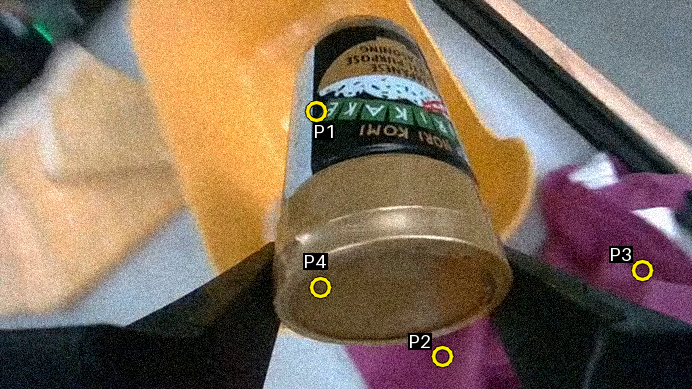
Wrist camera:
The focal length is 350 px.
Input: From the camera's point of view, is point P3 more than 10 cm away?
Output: yes
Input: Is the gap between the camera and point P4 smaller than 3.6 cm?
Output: no
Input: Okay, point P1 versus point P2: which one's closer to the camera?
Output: point P1
